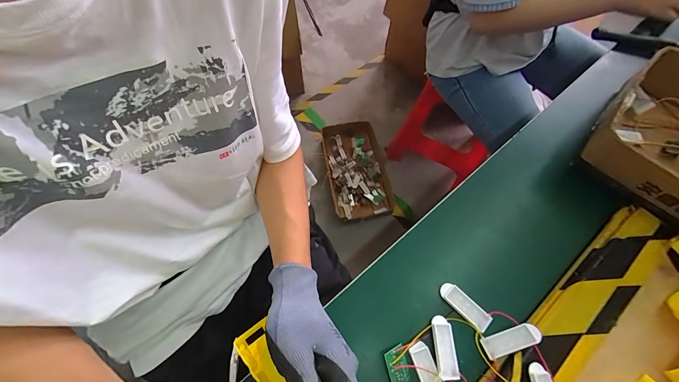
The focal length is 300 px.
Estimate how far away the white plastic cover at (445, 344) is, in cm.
30.4
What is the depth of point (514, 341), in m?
0.30
